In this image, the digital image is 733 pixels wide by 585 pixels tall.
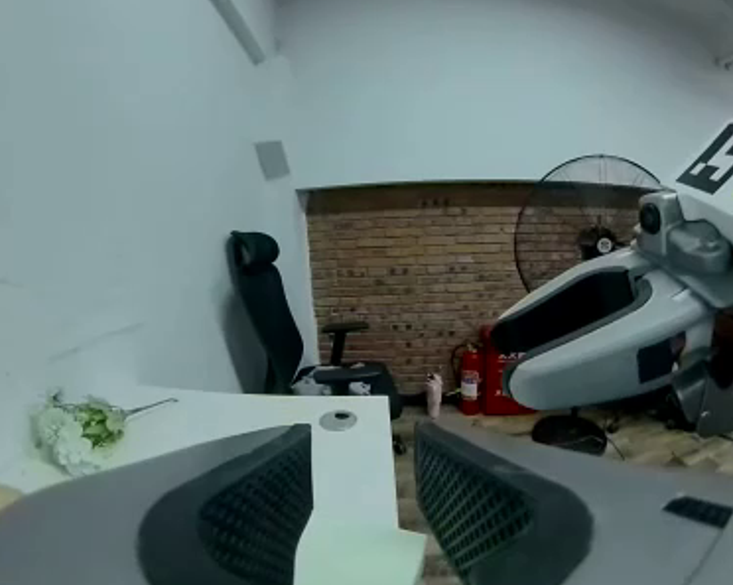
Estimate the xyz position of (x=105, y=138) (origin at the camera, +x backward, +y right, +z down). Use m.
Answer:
(-0.481, -0.574, -0.335)

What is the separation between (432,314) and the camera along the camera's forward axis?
1.907 metres

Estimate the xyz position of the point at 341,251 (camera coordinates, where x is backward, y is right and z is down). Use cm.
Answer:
(-185.2, -15.5, -26.1)

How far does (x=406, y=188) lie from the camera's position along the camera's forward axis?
5.819ft

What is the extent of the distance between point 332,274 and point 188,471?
1823mm

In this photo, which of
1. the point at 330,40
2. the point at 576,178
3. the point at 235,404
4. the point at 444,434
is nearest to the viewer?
the point at 444,434

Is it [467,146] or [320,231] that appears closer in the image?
[467,146]

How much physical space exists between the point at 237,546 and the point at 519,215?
81.22 inches

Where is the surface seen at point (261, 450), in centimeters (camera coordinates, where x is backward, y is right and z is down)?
(-9.2, -3.6, 5.4)

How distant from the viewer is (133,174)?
585mm

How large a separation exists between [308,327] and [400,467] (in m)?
0.970

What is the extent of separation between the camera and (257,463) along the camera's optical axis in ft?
0.273

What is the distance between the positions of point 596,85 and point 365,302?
86.66 inches

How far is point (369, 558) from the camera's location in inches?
9.04

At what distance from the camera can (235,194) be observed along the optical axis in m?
1.185

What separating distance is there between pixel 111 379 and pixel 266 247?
2.820ft

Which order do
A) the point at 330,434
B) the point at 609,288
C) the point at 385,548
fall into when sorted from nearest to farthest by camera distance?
the point at 609,288 < the point at 385,548 < the point at 330,434

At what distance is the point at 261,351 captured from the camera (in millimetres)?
1426

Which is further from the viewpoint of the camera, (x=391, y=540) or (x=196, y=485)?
(x=391, y=540)

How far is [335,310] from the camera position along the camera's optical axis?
192.0 cm

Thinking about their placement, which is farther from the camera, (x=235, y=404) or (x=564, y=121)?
(x=564, y=121)

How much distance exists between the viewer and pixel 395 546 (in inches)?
9.66

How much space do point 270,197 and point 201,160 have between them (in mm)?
654
